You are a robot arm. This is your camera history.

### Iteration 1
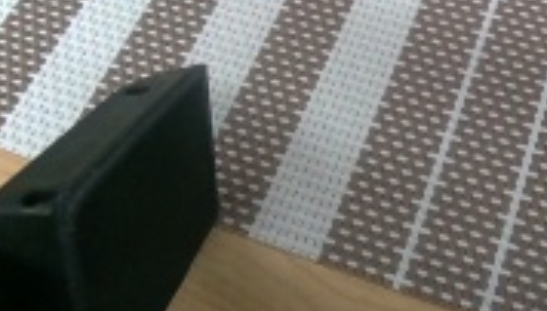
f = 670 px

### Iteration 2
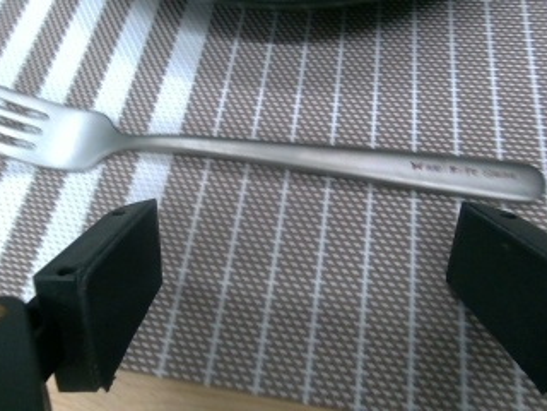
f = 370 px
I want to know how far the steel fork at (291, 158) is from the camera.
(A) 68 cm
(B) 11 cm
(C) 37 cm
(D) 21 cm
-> B
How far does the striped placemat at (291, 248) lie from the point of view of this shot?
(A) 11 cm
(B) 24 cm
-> A
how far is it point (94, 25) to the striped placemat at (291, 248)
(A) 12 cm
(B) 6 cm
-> A
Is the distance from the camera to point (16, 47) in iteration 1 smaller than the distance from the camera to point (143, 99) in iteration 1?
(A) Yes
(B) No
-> B
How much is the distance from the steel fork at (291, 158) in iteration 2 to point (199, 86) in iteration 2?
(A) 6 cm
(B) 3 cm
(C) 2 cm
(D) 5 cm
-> D
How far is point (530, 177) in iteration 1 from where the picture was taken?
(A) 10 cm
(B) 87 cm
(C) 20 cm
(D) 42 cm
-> A
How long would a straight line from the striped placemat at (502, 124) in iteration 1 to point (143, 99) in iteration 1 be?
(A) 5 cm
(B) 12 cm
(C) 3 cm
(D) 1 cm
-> A
